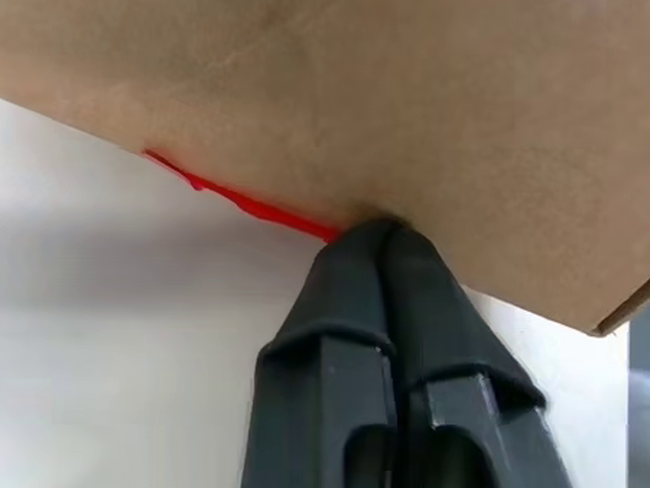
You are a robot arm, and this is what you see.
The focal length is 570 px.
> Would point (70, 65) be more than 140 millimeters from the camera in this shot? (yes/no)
No
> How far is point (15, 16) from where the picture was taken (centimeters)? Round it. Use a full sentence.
The camera sees point (15, 16) at a depth of 8 centimeters.
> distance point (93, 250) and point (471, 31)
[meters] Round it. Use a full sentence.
The distance separating point (93, 250) and point (471, 31) is roughly 0.08 meters.
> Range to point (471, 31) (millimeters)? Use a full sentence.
Point (471, 31) appears at a camera distance of 67 millimeters.
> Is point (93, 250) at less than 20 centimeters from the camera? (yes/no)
Yes
